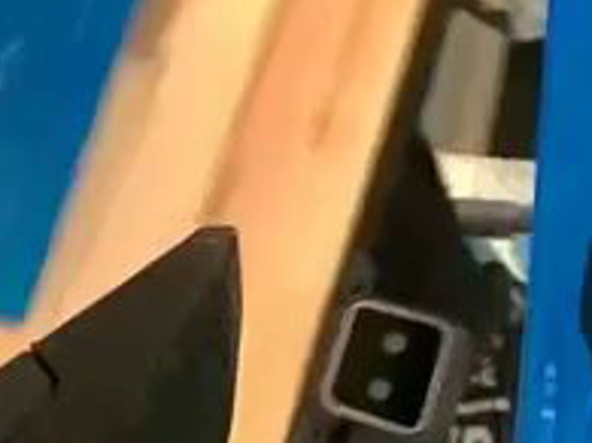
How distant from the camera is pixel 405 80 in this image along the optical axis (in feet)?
1.33

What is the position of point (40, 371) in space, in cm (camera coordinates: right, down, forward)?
(-1.8, 1.1, 7.4)

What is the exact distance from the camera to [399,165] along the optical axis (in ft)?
1.35

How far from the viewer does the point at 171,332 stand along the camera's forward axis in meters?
0.08

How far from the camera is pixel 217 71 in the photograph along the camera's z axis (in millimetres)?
306

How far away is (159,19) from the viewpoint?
0.28m

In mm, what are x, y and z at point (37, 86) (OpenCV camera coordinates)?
(-64, -34, 247)

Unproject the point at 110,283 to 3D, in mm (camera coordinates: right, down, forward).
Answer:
(-52, 17, 284)

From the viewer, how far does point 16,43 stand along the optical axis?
0.24 metres

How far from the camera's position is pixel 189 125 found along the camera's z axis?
11.86 inches

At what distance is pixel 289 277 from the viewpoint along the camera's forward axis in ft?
1.18

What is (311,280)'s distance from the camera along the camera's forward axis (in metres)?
0.37
